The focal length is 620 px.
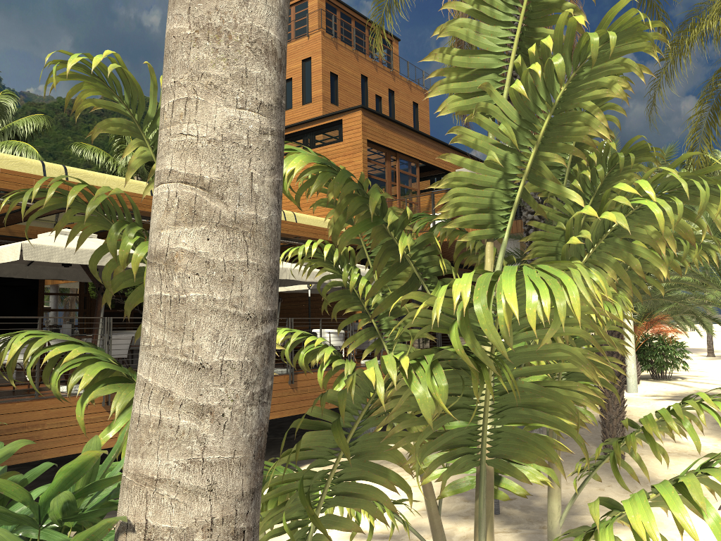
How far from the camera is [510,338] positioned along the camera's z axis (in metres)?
2.06

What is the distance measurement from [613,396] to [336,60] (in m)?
23.5

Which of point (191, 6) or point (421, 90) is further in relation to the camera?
point (421, 90)

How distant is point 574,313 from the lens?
191 cm

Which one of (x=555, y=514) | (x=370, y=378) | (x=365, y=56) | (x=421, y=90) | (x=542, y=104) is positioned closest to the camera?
(x=370, y=378)

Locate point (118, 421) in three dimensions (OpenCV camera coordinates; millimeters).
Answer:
(-1190, 801, 3070)

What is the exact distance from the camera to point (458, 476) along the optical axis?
10.5m

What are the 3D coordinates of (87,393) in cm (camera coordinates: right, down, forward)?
(-136, 67, 311)

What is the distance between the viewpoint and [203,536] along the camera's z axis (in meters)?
1.68

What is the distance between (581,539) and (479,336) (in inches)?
36.3

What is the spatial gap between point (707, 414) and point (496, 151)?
17331mm

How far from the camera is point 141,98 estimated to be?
3.19 meters

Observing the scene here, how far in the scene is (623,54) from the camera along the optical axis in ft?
10.6

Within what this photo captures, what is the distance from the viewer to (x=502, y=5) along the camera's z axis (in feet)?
11.3

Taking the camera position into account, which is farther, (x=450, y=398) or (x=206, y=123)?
(x=450, y=398)

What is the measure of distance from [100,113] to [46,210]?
39531mm

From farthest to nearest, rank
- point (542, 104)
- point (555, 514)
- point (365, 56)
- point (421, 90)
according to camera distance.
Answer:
point (421, 90), point (365, 56), point (555, 514), point (542, 104)

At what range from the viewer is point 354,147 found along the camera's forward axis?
17845 mm

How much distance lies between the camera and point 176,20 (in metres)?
1.89

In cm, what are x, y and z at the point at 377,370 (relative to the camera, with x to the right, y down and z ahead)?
(7, 46, 257)

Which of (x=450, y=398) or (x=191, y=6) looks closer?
(x=191, y=6)

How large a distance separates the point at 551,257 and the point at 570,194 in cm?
214

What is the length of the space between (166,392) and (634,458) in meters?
4.82
